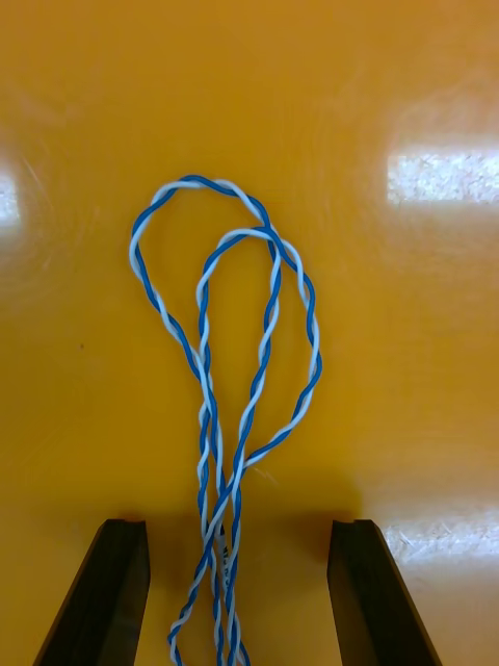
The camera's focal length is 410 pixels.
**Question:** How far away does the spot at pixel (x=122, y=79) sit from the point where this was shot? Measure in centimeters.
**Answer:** 7.9cm

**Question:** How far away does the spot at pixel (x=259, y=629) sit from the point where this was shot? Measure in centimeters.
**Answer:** 11.0cm

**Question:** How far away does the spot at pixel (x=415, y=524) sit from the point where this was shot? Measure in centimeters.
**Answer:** 10.4cm

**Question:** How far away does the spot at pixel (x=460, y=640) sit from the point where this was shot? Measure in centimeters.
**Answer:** 11.3cm

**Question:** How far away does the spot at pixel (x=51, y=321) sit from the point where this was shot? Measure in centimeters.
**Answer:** 8.9cm

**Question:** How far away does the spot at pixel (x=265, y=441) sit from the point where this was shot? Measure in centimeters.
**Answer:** 9.7cm

